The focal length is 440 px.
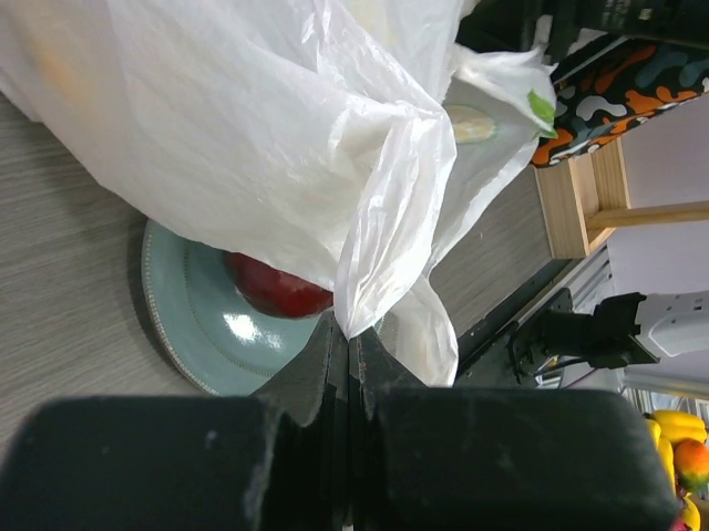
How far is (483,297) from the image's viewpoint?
1.797 ft

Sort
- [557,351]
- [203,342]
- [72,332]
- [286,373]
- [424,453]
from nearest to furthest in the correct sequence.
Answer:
[424,453] → [286,373] → [72,332] → [203,342] → [557,351]

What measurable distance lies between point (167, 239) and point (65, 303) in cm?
6.8

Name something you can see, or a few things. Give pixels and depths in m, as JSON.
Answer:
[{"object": "bag", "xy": [278, 133], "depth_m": 0.144}]

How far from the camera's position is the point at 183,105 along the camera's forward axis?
0.15 m

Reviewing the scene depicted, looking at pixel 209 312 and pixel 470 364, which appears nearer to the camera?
pixel 209 312

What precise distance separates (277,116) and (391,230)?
0.05m

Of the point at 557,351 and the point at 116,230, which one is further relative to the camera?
the point at 557,351

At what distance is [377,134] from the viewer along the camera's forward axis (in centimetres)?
14.2

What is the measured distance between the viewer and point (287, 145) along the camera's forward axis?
0.14 m

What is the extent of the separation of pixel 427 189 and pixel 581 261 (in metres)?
0.72

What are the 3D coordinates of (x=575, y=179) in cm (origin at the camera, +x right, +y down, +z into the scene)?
(31.8, -12.8, 62.4)

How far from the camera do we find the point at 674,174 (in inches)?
28.49

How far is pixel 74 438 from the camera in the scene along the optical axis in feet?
0.10

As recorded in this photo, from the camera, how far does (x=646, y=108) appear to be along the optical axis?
1.508 ft

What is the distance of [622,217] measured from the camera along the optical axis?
2.260 feet

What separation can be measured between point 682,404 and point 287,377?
1.43 meters

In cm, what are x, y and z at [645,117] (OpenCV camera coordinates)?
(33.7, -17.5, 50.0)
